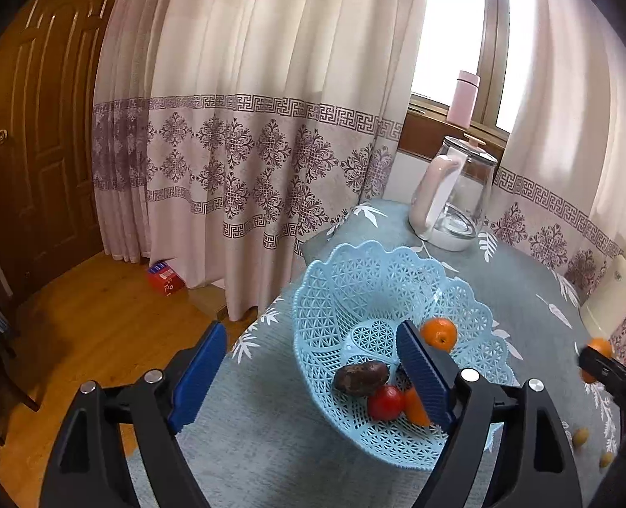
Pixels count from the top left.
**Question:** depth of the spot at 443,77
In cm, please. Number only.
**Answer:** 57.3

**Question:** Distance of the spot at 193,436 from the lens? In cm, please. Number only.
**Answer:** 12.8

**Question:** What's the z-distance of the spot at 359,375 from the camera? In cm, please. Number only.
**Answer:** 15.8

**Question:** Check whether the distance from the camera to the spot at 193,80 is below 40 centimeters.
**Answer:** No

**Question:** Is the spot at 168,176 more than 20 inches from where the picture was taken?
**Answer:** Yes

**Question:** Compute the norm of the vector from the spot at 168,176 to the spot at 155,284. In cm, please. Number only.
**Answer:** 54.9

